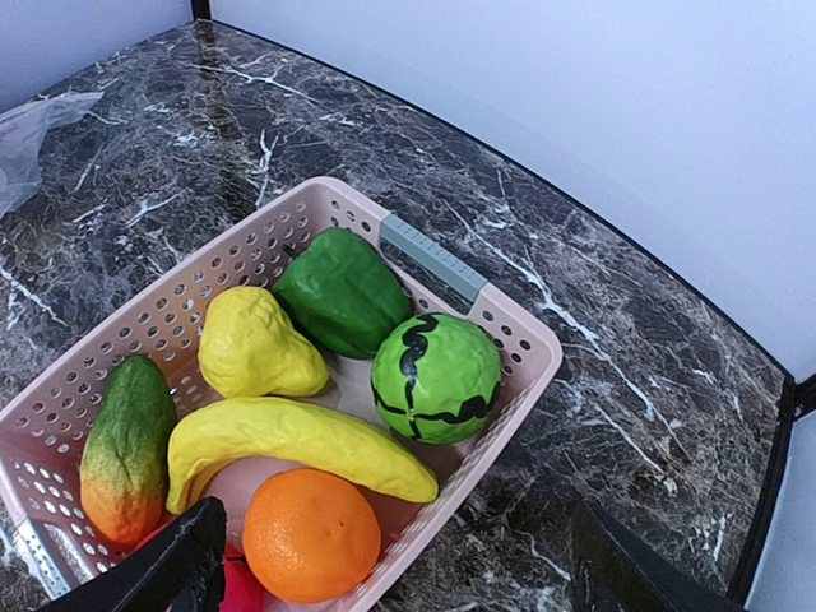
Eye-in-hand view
The axial distance from the jaws to the banana at column 315, row 436 is 0.10 metres.
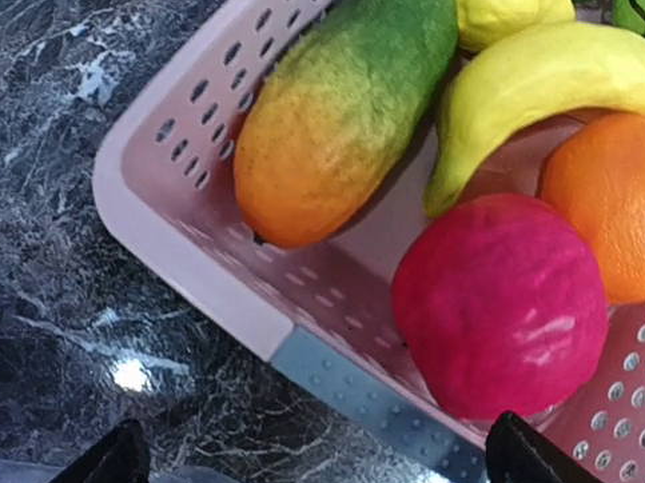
The axial distance from the jaws to the banana at column 548, row 70 is 0.08 metres.
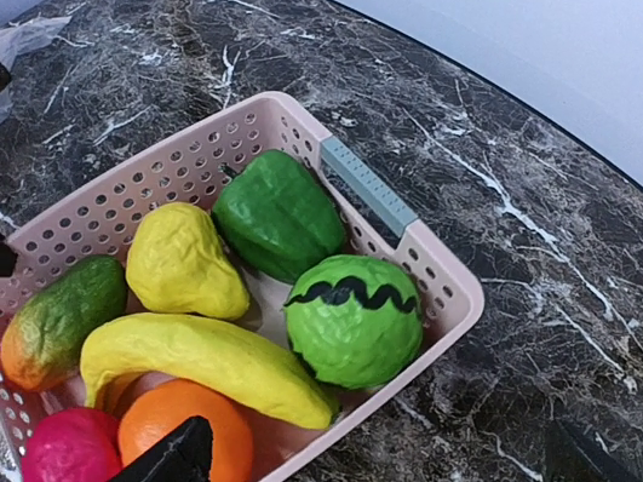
The axial distance from the jaws to the banana at column 211, row 353 is 0.08 metres.
